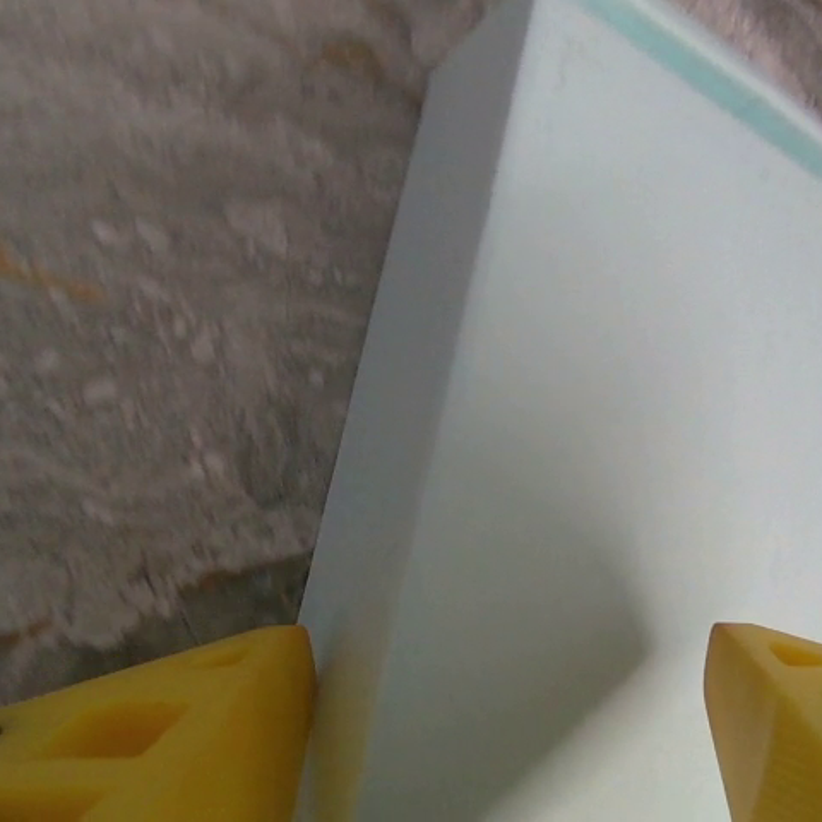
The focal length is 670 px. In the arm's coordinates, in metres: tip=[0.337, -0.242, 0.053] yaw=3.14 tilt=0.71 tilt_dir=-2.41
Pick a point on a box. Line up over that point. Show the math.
Box: pixel (661, 428)
Spot straight below the gripper: (507, 664)
Error right in the picture ≈ 0.023 m
Error up in the picture ≈ 0.033 m
Picture right, in the arm's axes = (cos(yaw), sin(yaw)) = (cos(3.14), sin(3.14)) = (-1.000, 0.002)
Picture up, in the arm's axes = (-sin(yaw), cos(yaw)) = (-0.002, -1.000)
Move = error right · picture right + error up · picture up = 0.023 · (-1.000, 0.002) + 0.033 · (-0.002, -1.000) = (-0.023, -0.033) m
New position = tip + move = (0.337, -0.242) + (-0.023, -0.033) = (0.314, -0.275) m
Distance to move = √((-0.023)² + (-0.033)²) = 0.040 m
Already lined up (within 0.02 m)? 0.040 ≥ 0.02, so no
